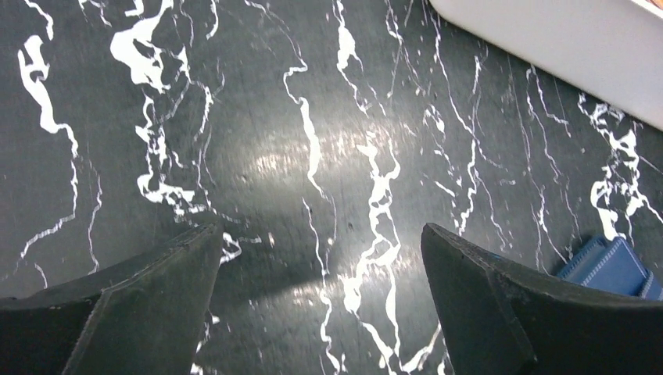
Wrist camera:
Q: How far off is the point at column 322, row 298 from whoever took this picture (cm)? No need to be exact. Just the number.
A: 21
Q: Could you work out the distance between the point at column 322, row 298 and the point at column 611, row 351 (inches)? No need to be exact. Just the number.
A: 7
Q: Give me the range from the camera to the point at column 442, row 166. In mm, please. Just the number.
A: 236
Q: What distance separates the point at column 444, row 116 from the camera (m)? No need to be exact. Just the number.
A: 0.24
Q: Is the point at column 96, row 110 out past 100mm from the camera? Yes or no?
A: yes
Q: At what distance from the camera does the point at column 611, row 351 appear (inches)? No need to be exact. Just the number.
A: 2
